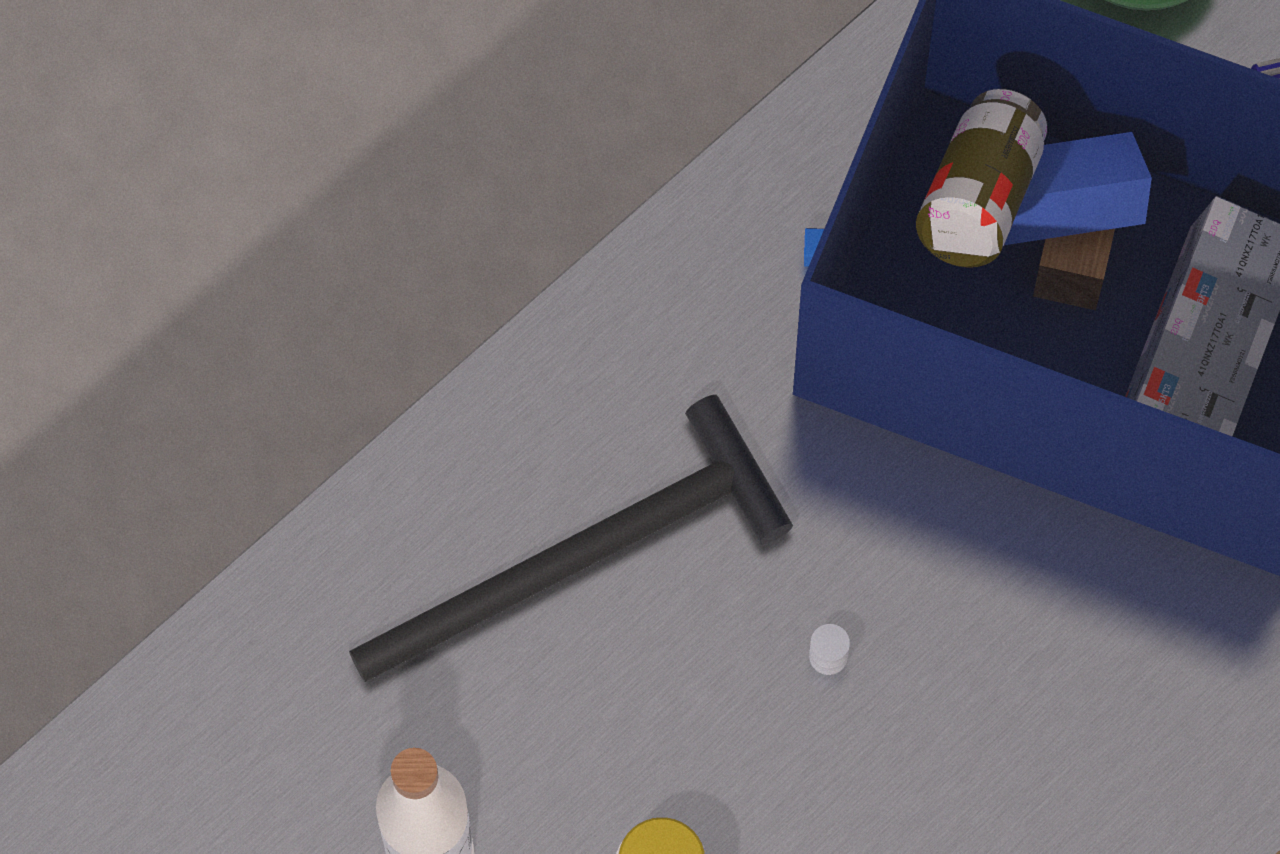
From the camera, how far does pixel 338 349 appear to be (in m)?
4.005

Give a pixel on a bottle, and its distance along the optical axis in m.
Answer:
(423, 808), 2.977 m

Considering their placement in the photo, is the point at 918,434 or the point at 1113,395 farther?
the point at 918,434

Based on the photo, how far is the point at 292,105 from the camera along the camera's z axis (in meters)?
4.082

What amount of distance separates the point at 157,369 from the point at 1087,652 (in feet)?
3.615

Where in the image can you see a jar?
(982, 179)

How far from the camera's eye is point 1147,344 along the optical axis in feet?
10.680

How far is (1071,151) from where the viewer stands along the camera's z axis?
321.3cm

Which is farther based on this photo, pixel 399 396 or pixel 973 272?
pixel 399 396

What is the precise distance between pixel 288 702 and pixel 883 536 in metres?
0.436

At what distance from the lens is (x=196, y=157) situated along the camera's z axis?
406.6 centimetres

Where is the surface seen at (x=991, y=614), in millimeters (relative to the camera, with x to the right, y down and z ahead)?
(247, 132, 3217)

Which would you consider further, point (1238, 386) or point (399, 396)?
point (399, 396)

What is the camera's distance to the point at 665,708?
10.484 feet

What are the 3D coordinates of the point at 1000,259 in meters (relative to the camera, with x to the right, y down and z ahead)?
(0.261, -0.121, 3.302)

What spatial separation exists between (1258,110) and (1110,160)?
11.3 centimetres

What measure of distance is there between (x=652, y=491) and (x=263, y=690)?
310 millimetres

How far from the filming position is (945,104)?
334.2cm

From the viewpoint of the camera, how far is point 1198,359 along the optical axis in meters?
3.196
